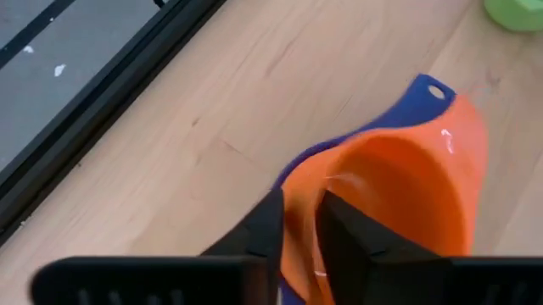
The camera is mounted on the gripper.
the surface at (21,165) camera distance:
163 mm.
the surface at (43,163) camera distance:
163 mm.
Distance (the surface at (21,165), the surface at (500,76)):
324 mm.
